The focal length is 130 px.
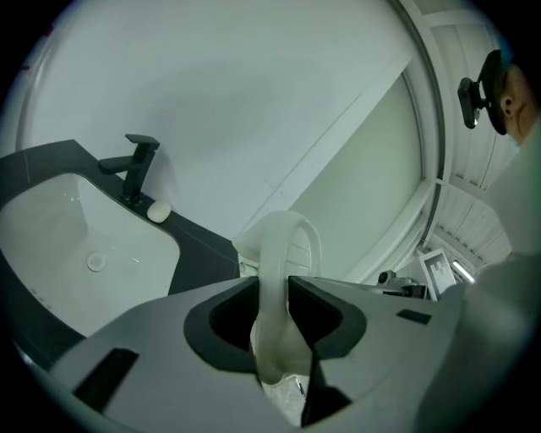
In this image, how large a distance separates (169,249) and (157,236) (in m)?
0.049

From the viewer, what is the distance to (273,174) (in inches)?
16.04

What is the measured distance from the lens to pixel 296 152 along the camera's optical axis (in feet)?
1.292

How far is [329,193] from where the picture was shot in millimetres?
709

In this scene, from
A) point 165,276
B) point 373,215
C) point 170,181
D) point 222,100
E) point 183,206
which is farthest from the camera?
point 373,215

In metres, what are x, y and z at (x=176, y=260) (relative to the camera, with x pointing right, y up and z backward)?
(-0.225, -0.108, -0.252)

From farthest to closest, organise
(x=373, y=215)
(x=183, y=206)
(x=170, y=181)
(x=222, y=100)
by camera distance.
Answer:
1. (x=373, y=215)
2. (x=183, y=206)
3. (x=170, y=181)
4. (x=222, y=100)

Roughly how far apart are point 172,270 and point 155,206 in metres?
0.189

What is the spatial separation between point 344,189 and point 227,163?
27.58 inches

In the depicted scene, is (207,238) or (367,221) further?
(367,221)

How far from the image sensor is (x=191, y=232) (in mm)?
357

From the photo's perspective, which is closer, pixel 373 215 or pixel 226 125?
pixel 226 125

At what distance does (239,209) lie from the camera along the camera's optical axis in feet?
1.405

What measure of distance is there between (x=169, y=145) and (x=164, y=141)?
0.061 feet

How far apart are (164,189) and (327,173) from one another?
72.0 cm

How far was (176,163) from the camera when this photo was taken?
0.990 feet

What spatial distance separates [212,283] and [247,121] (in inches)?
17.45

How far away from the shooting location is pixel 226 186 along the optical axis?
1.249 feet

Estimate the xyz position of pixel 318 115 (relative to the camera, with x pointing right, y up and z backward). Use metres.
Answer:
(0.157, 0.336, -0.350)

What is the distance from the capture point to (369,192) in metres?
0.836

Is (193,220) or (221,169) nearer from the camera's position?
(221,169)

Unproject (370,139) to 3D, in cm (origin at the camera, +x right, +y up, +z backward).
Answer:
(62.0, 47.7, -60.8)

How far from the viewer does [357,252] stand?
1.261 m
